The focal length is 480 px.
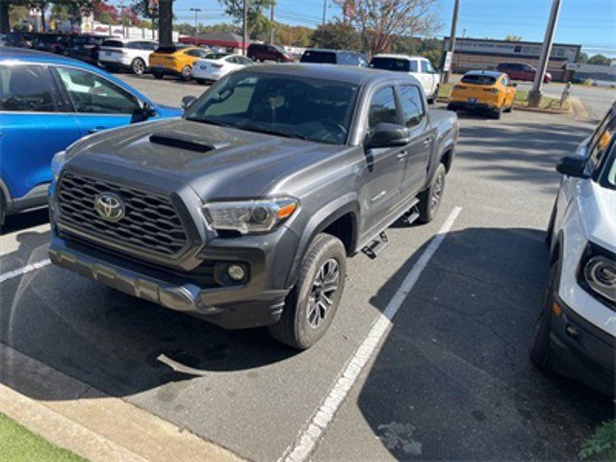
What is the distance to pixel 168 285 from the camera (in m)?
2.71

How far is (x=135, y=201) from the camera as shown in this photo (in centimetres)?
276

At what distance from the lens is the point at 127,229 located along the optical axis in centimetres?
283

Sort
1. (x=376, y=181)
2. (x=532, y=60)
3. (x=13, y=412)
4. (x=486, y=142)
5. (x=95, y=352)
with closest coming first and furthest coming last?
1. (x=13, y=412)
2. (x=95, y=352)
3. (x=376, y=181)
4. (x=486, y=142)
5. (x=532, y=60)

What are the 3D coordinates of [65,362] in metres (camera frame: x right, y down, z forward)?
(-1.54, 0.84, 3.08)

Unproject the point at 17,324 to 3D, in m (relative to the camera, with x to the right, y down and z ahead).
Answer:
(-2.04, 0.66, 3.41)

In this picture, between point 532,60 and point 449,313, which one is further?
point 532,60

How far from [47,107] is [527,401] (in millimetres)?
4833

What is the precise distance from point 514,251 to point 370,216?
2527mm

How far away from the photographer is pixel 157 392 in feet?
9.54

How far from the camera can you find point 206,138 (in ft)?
11.3

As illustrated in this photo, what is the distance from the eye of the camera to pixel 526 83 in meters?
44.6

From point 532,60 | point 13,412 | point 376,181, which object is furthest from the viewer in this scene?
point 532,60

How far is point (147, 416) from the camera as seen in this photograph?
2713 millimetres

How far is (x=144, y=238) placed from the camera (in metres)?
2.79

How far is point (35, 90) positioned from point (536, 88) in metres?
21.7

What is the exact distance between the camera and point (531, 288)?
15.5ft

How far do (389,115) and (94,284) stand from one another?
295 centimetres

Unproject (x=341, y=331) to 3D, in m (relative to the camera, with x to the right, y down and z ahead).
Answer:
(0.25, 0.77, 3.71)

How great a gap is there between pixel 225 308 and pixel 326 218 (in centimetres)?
88

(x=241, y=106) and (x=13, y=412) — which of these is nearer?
(x=13, y=412)

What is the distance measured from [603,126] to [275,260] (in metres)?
3.72

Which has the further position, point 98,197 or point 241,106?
point 241,106
